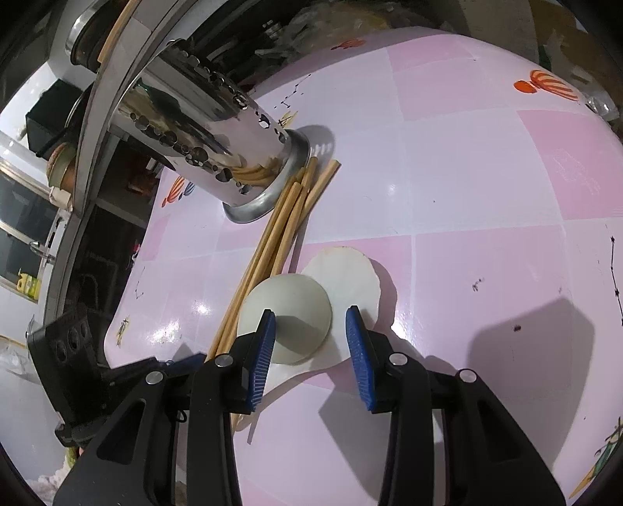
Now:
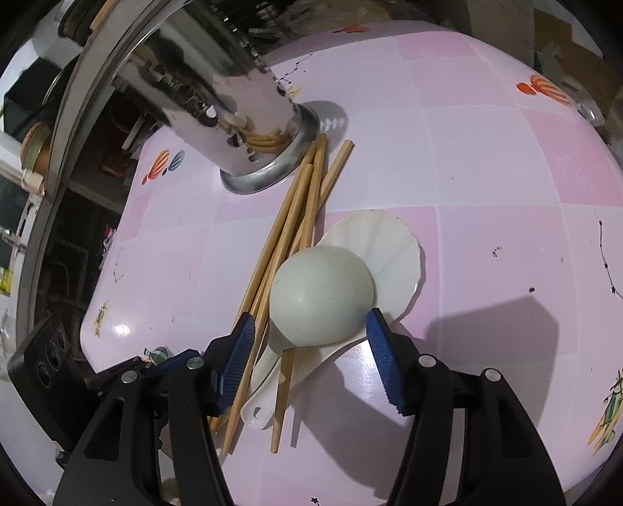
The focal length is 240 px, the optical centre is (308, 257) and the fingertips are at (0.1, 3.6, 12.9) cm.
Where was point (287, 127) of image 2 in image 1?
[278, 156]
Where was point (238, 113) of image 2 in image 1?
[231, 151]
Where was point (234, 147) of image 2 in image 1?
[225, 182]
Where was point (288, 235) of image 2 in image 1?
[262, 267]
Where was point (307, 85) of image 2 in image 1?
[302, 109]
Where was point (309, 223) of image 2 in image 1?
[285, 254]
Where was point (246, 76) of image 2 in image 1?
[235, 118]
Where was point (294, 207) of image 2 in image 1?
[270, 240]
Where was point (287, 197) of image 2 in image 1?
[266, 231]
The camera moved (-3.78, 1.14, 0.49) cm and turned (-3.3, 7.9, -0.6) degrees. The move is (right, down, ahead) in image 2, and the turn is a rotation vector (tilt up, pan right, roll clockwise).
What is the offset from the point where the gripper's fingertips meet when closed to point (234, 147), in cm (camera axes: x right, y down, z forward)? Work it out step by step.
In image 1: (225, 182)
Lens distortion: large, but it has little effect on this depth
Without the rotation = (225, 182) rotated by (3.3, -7.9, 0.6) degrees = (185, 160)
Disparity in x = 185 - 234 = -49 px
Pixels from centre = 185 - 308 = -123 px
Depth = (focal length · move right - pixels from centre · move ahead) / disparity = (240 · (-3.78) - (-123) · 0.49) / (-49) = (-907.2 - (-60.27)) / (-49) = -846.93 / (-49) = 17.3 cm
Right of the camera ≈ -6.0 cm
Down from the camera ≈ -8.9 cm
Offset = (right, down, depth) - fingertips = (-6.0, -8.9, 17.3) - (0.1, 3.6, 12.9) = (-6.1, -12.5, 4.4) cm
Between the fingers? no
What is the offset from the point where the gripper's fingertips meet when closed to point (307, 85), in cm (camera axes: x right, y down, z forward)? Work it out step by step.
In image 1: (302, 109)
Lens distortion: large, but it has little effect on this depth
Without the rotation = (302, 109) rotated by (3.3, -7.9, 0.6) degrees = (269, 87)
Disparity in x = 269 - 307 = -38 px
Pixels from centre = 269 - 308 = -39 px
Depth = (focal length · move right - pixels from centre · move ahead) / disparity = (240 · (-3.78) - (-39) · 0.49) / (-38) = (-907.2 - (-19.11)) / (-38) = -888.09 / (-38) = 23.4 cm
Right of the camera ≈ -0.2 cm
Down from the camera ≈ -20.7 cm
Offset = (right, down, depth) - fingertips = (-0.2, -20.7, 23.4) - (0.1, 3.6, 12.9) = (-0.3, -24.3, 10.5) cm
Between the fingers? no
